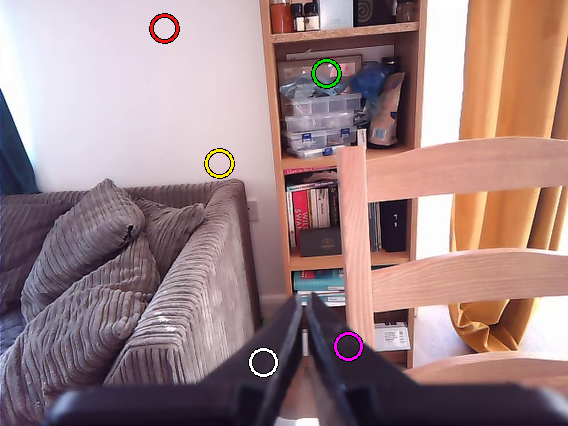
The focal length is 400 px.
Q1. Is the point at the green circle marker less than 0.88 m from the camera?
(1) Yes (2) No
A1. 2

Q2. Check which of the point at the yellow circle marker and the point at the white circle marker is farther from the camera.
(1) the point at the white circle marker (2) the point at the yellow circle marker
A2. 2

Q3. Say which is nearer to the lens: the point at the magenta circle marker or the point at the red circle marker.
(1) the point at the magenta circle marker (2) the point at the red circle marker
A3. 1

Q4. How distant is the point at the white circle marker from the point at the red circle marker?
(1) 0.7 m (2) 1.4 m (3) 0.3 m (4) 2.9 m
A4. 2

